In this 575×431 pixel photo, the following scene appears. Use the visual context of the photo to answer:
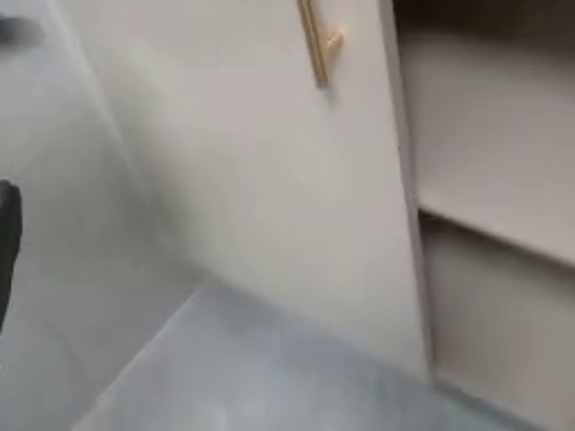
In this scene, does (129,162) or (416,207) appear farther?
(129,162)

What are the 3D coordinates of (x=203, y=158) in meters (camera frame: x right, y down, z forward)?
(-0.091, -0.062, 0.793)

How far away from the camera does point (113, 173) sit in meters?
0.92

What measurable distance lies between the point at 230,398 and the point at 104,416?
184 millimetres

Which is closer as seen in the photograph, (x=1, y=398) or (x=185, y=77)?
(x=185, y=77)

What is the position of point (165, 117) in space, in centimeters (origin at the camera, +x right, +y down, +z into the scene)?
(-13.0, -10.4, 77.7)

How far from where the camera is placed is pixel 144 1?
634 millimetres

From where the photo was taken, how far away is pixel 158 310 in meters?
1.08

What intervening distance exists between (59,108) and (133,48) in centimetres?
16.8

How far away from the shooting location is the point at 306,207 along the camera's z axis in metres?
0.73

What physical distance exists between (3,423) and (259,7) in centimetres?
66.0

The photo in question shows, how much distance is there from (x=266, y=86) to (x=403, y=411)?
0.50 metres

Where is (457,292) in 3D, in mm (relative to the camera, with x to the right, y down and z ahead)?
(202, 92, 885)

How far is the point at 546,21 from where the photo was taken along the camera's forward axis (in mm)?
769

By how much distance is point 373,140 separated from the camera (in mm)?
595

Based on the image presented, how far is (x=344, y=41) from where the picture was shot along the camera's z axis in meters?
0.53

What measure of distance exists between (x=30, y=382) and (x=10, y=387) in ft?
0.10

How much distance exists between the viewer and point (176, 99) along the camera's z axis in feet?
2.40

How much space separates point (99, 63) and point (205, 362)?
1.531ft

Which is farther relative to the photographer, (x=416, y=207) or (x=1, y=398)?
(x=1, y=398)

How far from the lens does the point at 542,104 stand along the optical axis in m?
0.69
